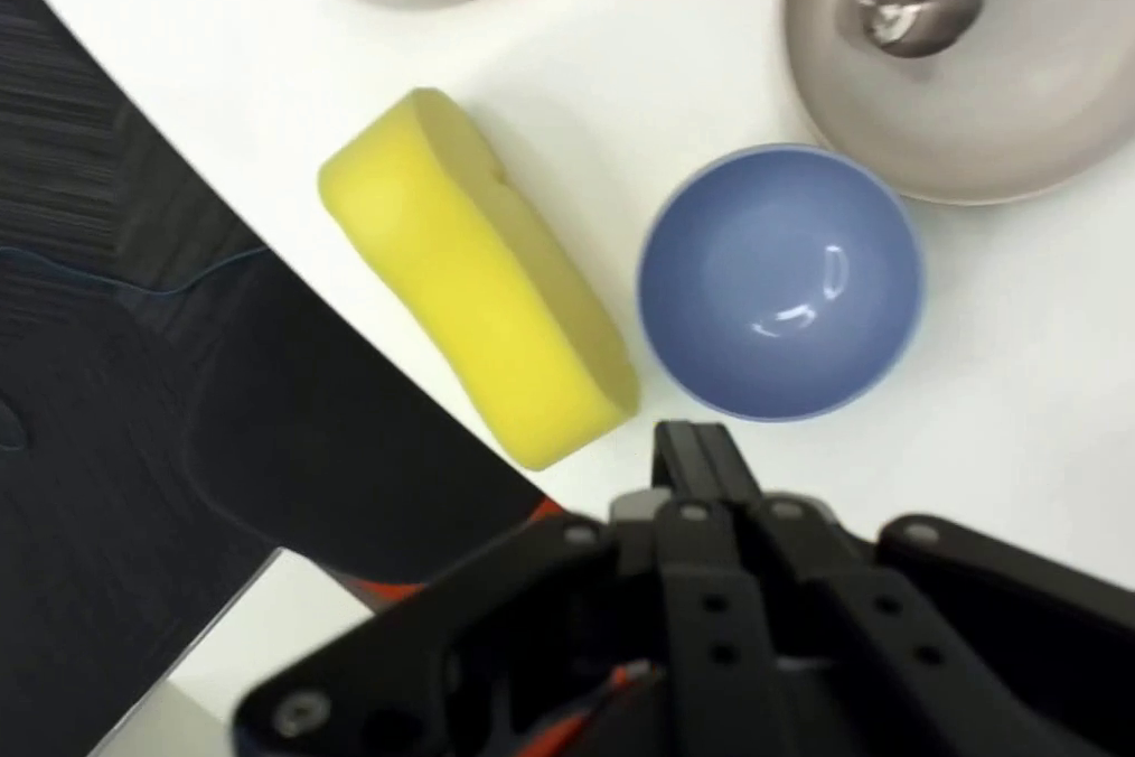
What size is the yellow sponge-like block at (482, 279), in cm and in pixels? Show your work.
Real size ≈ 20.7 cm
Opposite edges: (371, 126), (597, 437)
Apparent size = √((597 − 371)² + (437 − 126)²) = 384 px
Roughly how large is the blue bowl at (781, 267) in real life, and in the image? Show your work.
Real size ≈ 15.1 cm
Opposite edges: (638, 292), (922, 272)
Apparent size = √((922 − 638)² + (292 − 272)²) = 285 px
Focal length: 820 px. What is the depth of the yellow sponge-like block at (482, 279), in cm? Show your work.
Distance = focal length × real size ÷ apparent size = 820 × 20.7 ÷ 384 = 44.2 cm
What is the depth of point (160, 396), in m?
1.488
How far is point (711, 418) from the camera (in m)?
0.567
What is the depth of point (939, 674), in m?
0.086
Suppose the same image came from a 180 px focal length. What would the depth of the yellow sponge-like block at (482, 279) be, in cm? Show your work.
Distance = focal length × real size ÷ apparent size = 180 × 20.7 ÷ 384 = 9.7 cm
